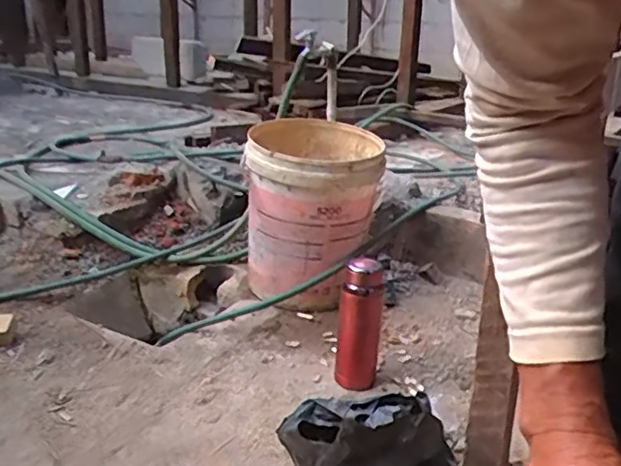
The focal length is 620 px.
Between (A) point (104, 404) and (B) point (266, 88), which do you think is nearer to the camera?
(A) point (104, 404)

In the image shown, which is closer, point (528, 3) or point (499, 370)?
point (528, 3)

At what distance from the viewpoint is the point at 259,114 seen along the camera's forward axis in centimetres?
255.2

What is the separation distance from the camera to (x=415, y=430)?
2.452 ft

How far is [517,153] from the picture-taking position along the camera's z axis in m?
0.412

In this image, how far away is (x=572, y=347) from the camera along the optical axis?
395 millimetres

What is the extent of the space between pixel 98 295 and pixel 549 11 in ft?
4.418

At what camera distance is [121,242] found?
1.612 meters

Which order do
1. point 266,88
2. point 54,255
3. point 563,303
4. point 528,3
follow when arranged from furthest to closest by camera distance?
point 266,88 > point 54,255 > point 563,303 > point 528,3

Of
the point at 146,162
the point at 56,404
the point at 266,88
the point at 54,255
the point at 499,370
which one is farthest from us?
the point at 266,88

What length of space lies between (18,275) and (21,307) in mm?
196

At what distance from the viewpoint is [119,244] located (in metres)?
1.604

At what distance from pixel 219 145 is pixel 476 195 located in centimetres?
84.1

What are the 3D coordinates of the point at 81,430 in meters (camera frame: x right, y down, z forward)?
(-0.366, 0.316, 0.989)

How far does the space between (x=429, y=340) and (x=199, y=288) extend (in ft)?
2.021

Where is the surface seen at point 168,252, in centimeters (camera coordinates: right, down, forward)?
(-36.7, 5.0, 159.4)

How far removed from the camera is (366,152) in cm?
149.0

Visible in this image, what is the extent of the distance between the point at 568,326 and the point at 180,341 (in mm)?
967

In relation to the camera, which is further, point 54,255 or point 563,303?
point 54,255

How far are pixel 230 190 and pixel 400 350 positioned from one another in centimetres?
79.5

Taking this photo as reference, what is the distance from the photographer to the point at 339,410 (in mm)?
851

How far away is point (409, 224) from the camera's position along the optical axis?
1.619m

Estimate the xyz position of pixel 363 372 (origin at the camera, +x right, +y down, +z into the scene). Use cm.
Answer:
(9.8, 25.6, 113.4)
